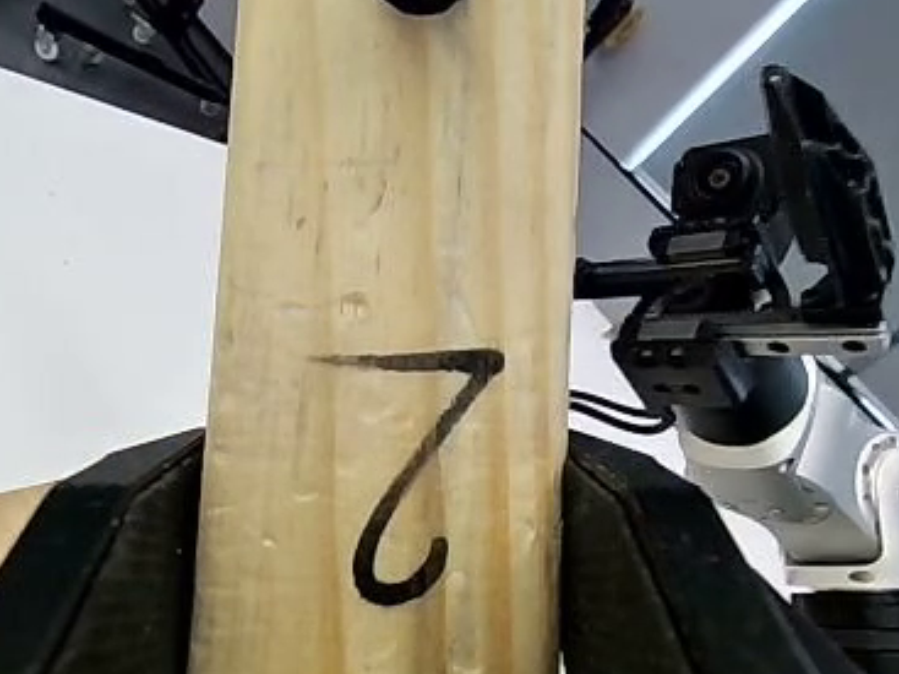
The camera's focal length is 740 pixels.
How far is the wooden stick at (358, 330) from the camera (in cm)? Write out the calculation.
True span ≈ 3.9 cm
Opposite edges: (219, 325), (567, 338)
Apparent span = √((567 − 219)² + (338 − 325)²) = 348 px
Depth = focal length × true span ÷ apparent span = 740 × 3.9 ÷ 348 = 8.3 cm
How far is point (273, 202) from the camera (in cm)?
8.1
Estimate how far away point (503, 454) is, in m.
0.079
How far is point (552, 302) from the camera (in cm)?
8.3
